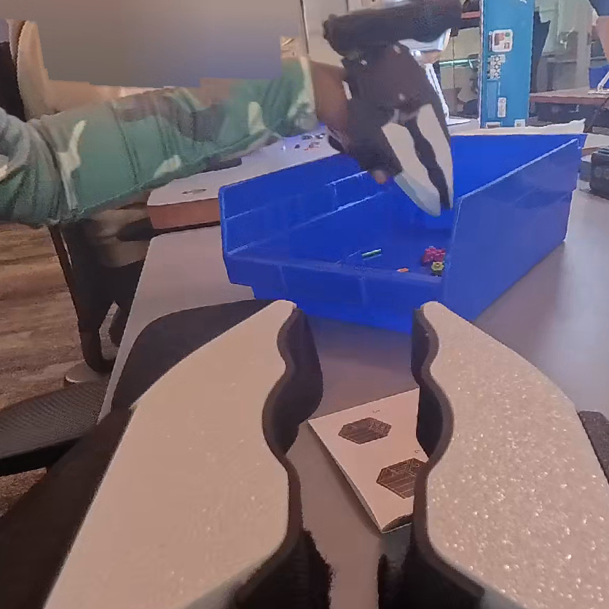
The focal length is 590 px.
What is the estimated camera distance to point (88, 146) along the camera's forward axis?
56.4 cm

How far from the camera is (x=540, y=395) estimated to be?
3.69 inches

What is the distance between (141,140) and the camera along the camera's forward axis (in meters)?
0.56

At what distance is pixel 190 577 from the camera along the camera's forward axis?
2.68 inches

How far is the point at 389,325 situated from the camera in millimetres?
421

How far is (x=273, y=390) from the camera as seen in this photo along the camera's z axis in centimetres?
9.9

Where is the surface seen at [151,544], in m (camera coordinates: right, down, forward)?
(-0.018, 0.030, 0.073)

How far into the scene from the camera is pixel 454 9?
43.1 centimetres

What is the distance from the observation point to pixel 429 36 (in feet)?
1.43

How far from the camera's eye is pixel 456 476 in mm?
79

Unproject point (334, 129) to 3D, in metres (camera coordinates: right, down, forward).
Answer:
(0.032, -0.153, 0.536)
